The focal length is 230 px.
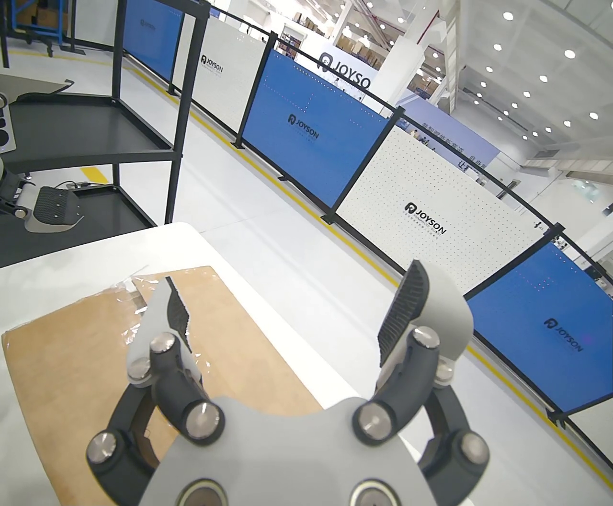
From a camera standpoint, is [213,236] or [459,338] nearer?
[459,338]

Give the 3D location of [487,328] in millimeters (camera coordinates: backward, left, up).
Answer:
(-2021, -1706, -631)

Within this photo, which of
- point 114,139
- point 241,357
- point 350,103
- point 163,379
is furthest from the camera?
point 350,103

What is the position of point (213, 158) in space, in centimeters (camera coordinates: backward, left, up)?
(-225.2, 84.4, 97.9)

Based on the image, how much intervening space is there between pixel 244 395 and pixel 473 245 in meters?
2.230

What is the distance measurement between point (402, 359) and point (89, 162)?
2.244 ft

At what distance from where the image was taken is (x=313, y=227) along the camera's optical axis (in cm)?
221.0

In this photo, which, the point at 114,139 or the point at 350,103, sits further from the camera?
the point at 350,103

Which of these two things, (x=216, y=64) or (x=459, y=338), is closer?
(x=459, y=338)

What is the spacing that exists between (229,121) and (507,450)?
379.4 centimetres

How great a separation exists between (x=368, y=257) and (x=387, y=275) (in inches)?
9.67

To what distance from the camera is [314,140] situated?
2235mm

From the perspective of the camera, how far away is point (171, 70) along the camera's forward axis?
2.590 metres

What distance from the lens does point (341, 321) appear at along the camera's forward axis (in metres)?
1.555

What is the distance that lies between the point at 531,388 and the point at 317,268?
2.269 meters

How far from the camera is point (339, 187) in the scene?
90.00 inches

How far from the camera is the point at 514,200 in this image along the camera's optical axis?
167.2cm

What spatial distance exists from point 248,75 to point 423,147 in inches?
73.99

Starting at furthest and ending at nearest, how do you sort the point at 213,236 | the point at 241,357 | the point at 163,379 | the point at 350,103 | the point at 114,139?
the point at 350,103 → the point at 213,236 → the point at 114,139 → the point at 241,357 → the point at 163,379

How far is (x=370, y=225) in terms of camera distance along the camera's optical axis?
7.401 feet

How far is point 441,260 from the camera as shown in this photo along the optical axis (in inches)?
80.20

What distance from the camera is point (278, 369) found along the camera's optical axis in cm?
29.4

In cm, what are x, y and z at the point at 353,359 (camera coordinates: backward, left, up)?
(-139.3, -32.4, -60.9)
